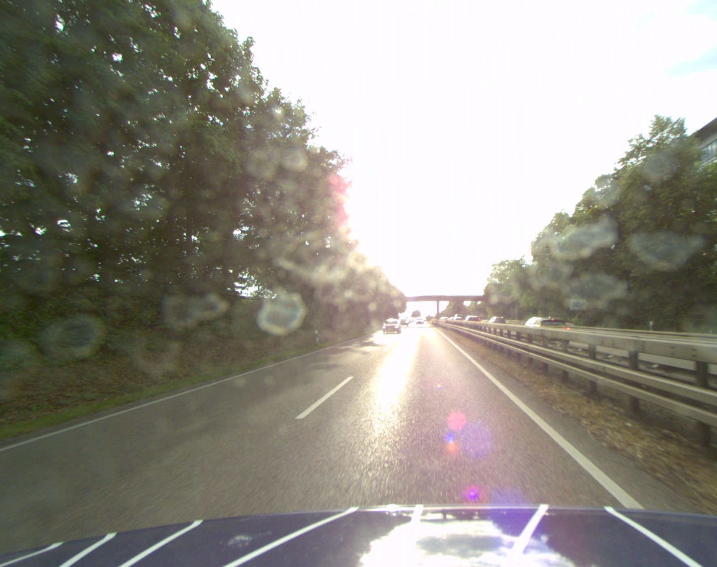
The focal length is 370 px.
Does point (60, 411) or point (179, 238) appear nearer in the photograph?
point (60, 411)

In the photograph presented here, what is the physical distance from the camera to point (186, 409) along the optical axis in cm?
792

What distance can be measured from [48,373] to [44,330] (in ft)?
4.92

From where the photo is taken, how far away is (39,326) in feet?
40.0

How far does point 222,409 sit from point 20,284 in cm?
892

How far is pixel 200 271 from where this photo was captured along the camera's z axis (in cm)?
1934

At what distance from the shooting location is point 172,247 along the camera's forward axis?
58.1 feet

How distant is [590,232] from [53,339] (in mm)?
30070

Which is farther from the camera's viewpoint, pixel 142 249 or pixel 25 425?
pixel 142 249

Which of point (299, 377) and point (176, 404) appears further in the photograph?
point (299, 377)

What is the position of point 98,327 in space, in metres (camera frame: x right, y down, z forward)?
(-8.44, 1.59, 13.90)

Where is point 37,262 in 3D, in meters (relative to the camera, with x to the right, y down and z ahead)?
(-8.81, -0.47, 12.22)

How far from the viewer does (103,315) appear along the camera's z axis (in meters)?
14.9

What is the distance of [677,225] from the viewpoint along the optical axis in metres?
20.6

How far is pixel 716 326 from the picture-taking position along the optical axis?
1819 cm

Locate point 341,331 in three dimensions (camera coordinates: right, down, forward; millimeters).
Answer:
(-1551, 5744, 43467)

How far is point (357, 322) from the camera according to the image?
58841 mm

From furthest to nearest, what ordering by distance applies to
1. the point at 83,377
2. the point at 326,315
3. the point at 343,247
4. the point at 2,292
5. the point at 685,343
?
the point at 326,315 → the point at 343,247 → the point at 685,343 → the point at 2,292 → the point at 83,377

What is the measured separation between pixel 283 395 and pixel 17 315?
9257 mm

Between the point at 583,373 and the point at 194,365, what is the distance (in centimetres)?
1472

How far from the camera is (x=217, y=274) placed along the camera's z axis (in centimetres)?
2109

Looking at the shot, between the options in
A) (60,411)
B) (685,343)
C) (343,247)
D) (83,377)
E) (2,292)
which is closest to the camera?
(60,411)

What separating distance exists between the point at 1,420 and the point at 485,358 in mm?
12544
